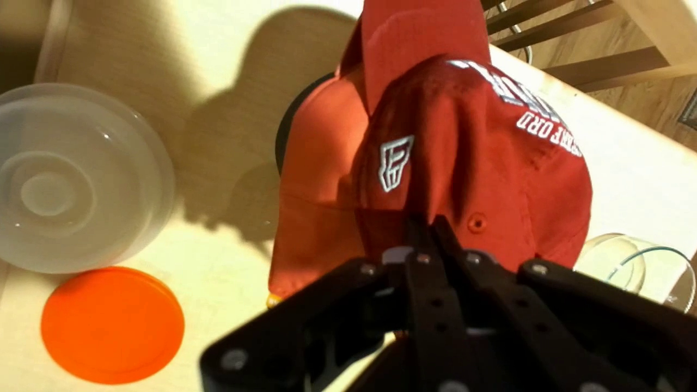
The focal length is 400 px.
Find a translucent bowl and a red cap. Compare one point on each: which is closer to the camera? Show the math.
Translucent bowl: at (75, 180), depth ≈ 39.4 cm
Red cap: at (478, 158), depth ≈ 16.5 cm
Depths: 16.5 < 39.4
Closer: red cap
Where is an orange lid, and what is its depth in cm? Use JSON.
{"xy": [111, 325], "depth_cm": 48.4}
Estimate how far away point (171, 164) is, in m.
0.454
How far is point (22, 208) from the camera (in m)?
0.388
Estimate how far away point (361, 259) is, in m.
0.123
